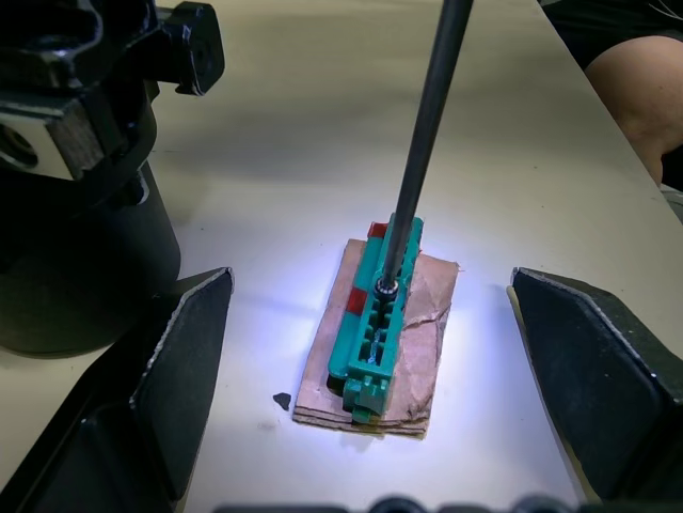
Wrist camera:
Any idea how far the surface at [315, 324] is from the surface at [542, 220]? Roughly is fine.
8 centimetres

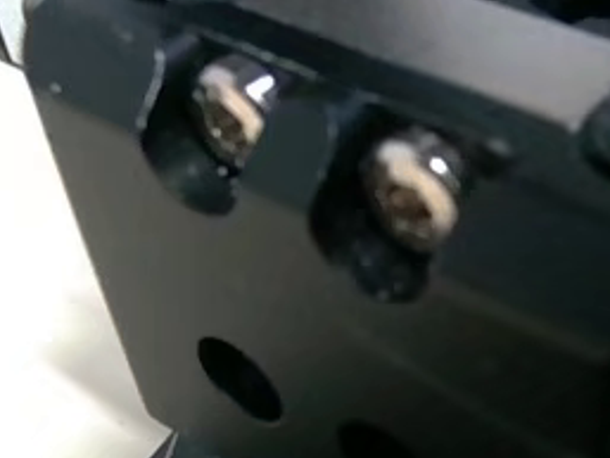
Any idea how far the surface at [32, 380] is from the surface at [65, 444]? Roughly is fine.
1 centimetre

